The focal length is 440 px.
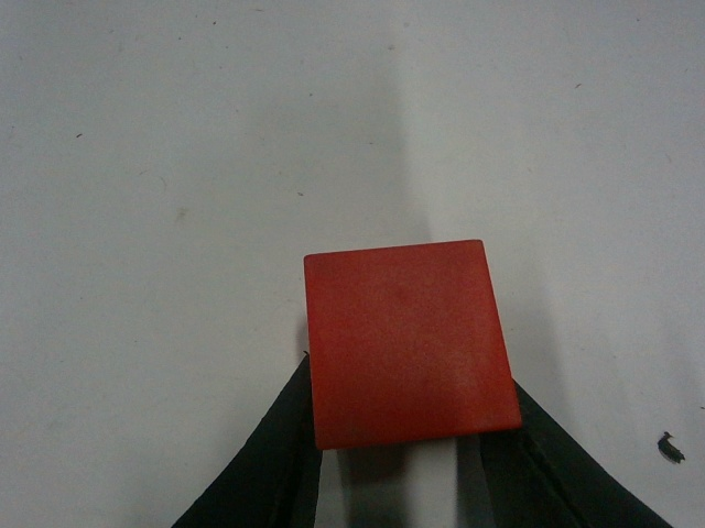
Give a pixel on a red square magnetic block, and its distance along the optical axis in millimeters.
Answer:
(402, 341), 78 millimeters

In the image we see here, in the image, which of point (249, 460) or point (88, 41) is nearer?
point (249, 460)

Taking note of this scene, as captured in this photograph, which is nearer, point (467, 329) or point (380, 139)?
point (467, 329)

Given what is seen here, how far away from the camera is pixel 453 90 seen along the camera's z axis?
14.5 centimetres

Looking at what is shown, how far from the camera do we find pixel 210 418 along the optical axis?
0.107m

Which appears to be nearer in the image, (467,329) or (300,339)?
(467,329)

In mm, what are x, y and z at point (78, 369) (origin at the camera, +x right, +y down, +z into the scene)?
(-72, 24, 111)

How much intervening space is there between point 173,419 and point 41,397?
33 mm

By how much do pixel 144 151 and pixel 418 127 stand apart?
84 millimetres

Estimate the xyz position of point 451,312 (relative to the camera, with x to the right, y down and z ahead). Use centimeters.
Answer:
(1.6, 0.7, 8.0)

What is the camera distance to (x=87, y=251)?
122 millimetres

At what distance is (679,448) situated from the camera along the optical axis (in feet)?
0.348

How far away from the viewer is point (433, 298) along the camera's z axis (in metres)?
0.080

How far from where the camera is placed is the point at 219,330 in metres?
0.115

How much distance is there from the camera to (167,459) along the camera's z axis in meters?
0.104

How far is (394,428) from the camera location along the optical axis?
0.073m

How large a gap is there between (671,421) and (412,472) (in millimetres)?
65

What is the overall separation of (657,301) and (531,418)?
0.222 feet
